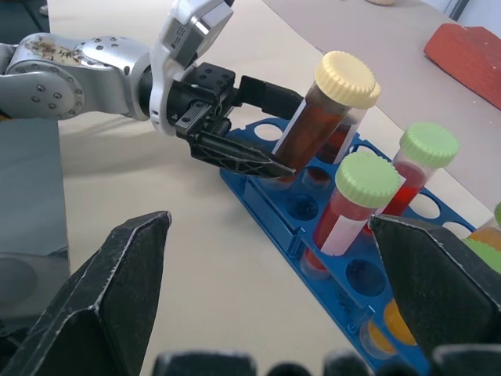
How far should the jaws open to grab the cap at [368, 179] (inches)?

1.2 in

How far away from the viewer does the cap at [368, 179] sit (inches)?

6.5 in

